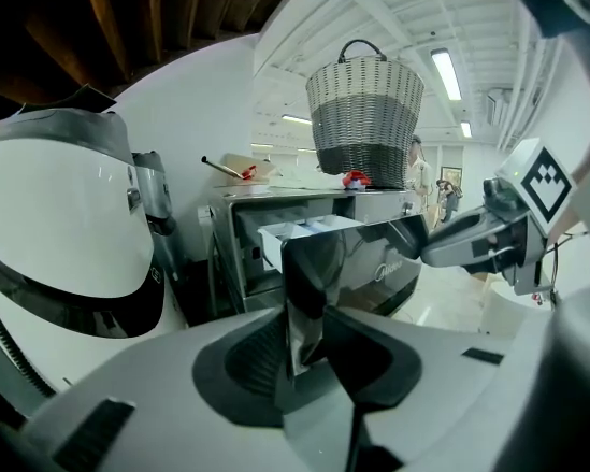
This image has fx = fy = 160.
(1) Where along the depth axis is the spot at (150,212), counting from the camera?
Solution: 74.2 centimetres.
(2) Depth to the spot at (250,149), please.
Solution: 155.1 centimetres.
(3) The spot at (187,125) is how far from the camera?
Solution: 108.7 centimetres.
(4) What is the Euclidean distance between the spot at (277,226) and the spot at (187,125)?
Solution: 157.7 centimetres.
